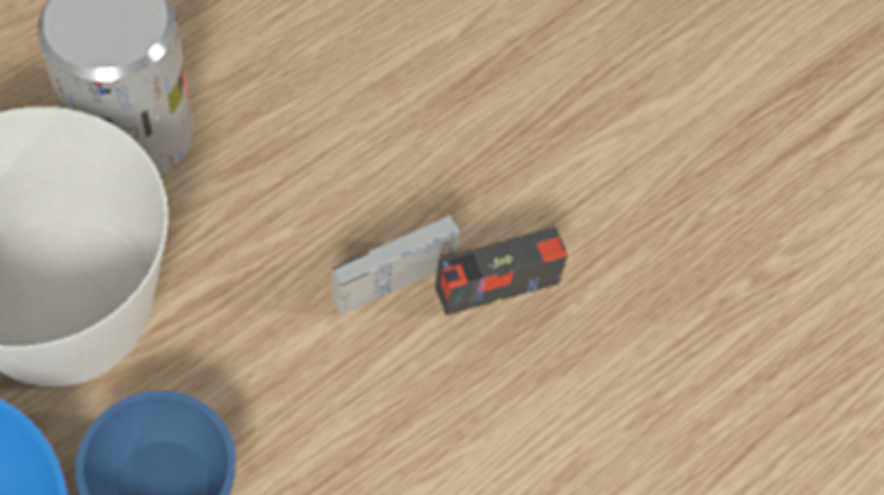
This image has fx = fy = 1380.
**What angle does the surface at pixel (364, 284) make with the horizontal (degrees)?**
89 deg

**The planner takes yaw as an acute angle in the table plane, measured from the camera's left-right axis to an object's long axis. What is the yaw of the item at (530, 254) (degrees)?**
19 deg

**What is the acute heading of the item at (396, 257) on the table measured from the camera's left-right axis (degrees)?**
29 deg

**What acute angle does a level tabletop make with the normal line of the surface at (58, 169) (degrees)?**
12 deg

